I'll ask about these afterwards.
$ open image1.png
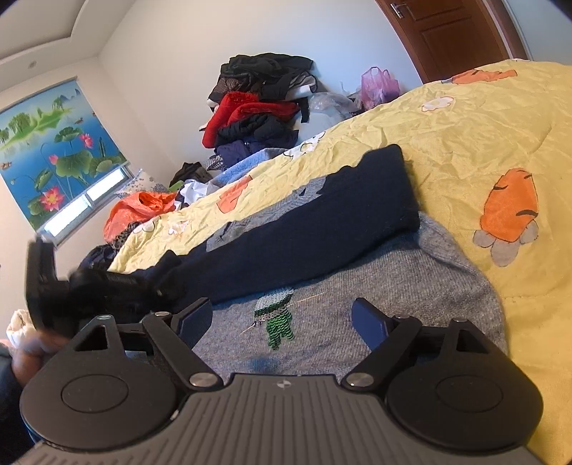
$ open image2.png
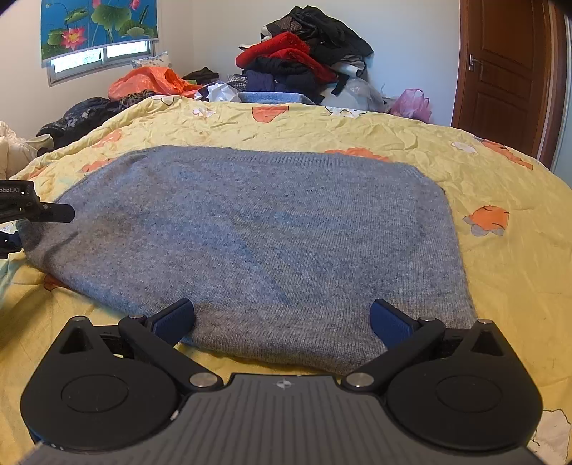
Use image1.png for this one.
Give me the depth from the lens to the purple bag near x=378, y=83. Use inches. 60.1 in.
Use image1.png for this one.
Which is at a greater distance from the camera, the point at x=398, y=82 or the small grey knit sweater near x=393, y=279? The point at x=398, y=82.
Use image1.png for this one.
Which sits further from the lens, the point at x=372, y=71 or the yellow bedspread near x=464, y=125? The point at x=372, y=71.
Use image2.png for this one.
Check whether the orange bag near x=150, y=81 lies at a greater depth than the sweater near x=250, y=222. Yes.
